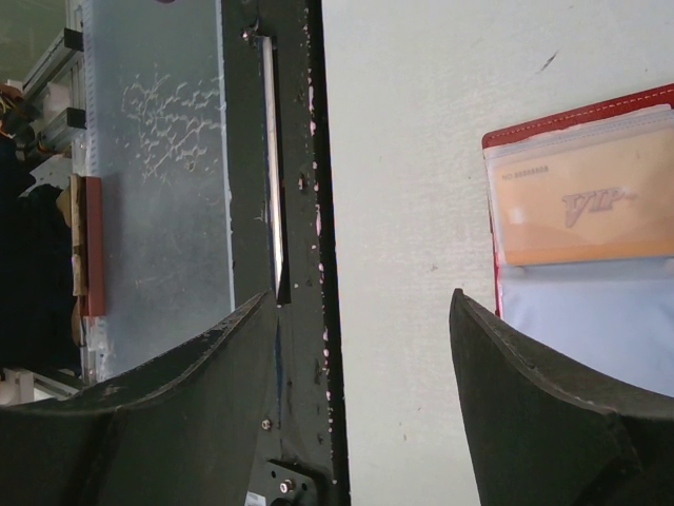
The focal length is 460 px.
How far back from the lens is the counter @ (411, 125) in meters? Just the number.
0.299
Estimate, in the real 3D scene, the distance from pixel (25, 84) to the counter @ (411, 125). In meters, please. Just the number.
0.888
How far is pixel (326, 466) located from the gold card @ (596, 200) in meters? Just the number.
0.278
